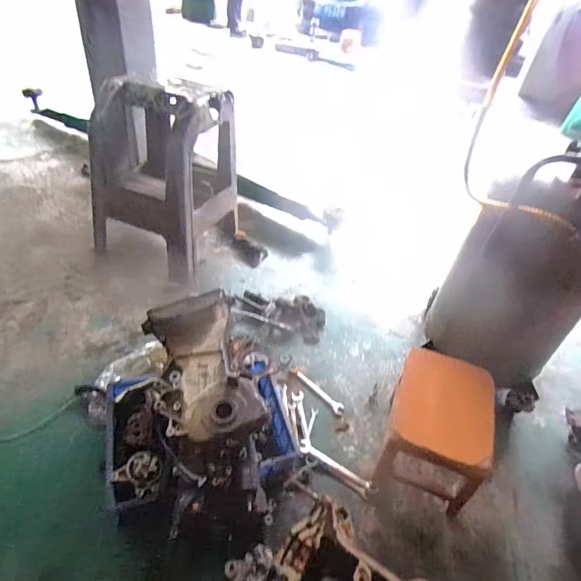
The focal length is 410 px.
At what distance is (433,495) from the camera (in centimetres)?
103.4

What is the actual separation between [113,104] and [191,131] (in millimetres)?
301

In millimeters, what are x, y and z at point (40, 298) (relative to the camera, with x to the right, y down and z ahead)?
(-843, 28, 1379)

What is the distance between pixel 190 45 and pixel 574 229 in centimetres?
151.2

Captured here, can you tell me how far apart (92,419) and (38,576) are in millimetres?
374

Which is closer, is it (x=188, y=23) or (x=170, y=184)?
(x=170, y=184)

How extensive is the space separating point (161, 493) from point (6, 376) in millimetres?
580

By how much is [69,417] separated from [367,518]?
83.3cm

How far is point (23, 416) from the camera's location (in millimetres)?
1074

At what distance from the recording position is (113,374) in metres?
1.16

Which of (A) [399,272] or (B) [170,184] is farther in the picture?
(A) [399,272]

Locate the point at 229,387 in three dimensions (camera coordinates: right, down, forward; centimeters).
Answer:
(-14.6, 23.3, 97.7)

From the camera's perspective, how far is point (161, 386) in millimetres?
979

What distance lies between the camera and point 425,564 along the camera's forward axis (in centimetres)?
96.5

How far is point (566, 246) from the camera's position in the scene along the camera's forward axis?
109.6 centimetres

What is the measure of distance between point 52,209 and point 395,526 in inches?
68.88

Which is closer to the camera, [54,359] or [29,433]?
[29,433]

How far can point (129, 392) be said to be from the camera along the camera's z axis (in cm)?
103.6

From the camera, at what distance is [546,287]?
3.761 ft

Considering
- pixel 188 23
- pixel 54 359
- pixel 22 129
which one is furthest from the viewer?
pixel 22 129

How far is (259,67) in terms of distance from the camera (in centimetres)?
160.6

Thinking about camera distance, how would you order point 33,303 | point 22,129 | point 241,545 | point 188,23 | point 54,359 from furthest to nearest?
point 22,129 > point 188,23 > point 33,303 > point 54,359 > point 241,545

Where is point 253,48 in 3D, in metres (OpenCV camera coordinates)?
(-0.141, -0.921, 1.557)
